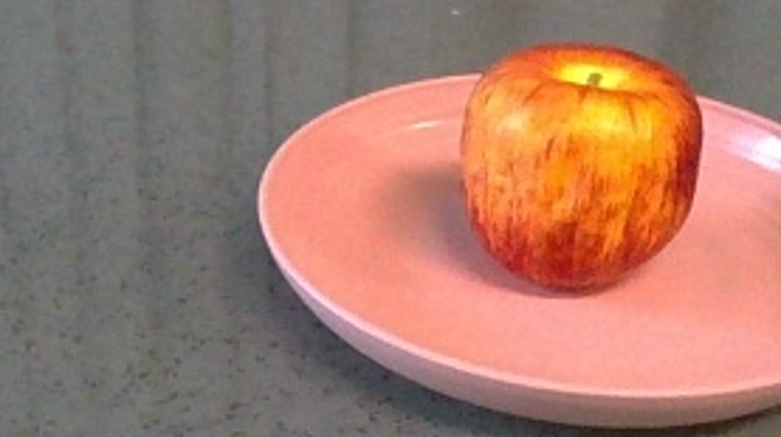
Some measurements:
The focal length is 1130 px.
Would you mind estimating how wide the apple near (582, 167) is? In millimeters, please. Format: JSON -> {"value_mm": 66}
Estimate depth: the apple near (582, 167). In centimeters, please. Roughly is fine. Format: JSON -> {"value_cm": 30}
